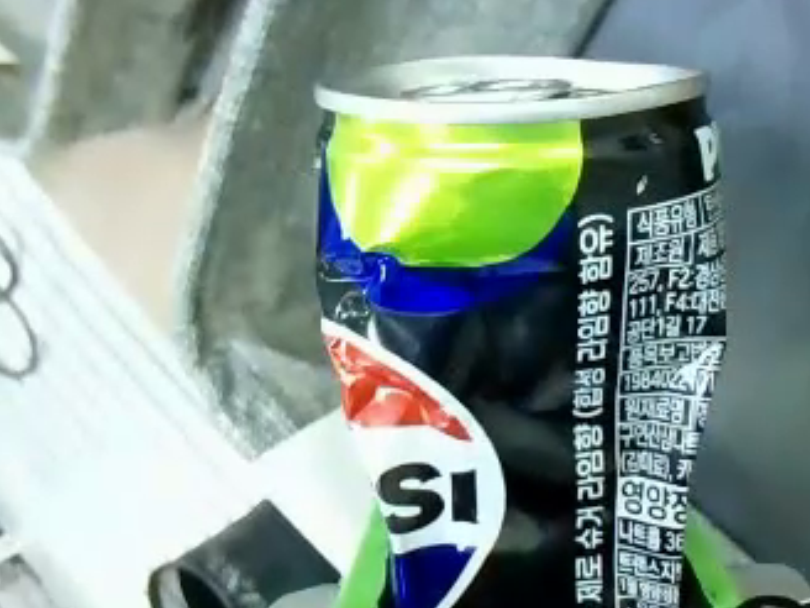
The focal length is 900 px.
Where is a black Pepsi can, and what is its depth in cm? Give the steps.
Pixel: (524, 426)
Edge pixels: (351, 434), (699, 430)
Size in pixels = sqrt((699 - 351)**2 + (434 - 430)**2) = 348 px
Actual size ~ 4.1 cm
Depth = focal length * actual size / size in pixels = 900 * 4.1 / 348 = 10.6 cm
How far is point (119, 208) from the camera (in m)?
0.370
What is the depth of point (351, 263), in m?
0.097
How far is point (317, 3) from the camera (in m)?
0.200
